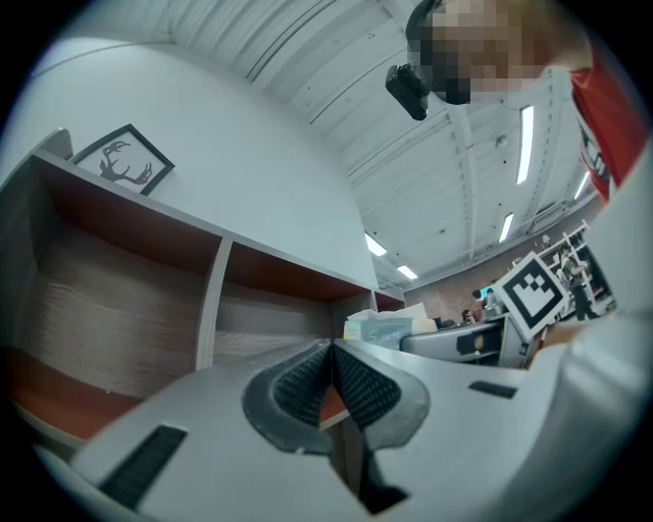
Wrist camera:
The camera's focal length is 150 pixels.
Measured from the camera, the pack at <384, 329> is 18 cm away.
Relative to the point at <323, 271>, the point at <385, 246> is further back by 295 cm.
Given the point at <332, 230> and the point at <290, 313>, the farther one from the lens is the point at <332, 230>.
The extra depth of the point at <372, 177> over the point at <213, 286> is 166 cm.
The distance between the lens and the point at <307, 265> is 23 cm.
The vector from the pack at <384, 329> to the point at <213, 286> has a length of 19 cm.
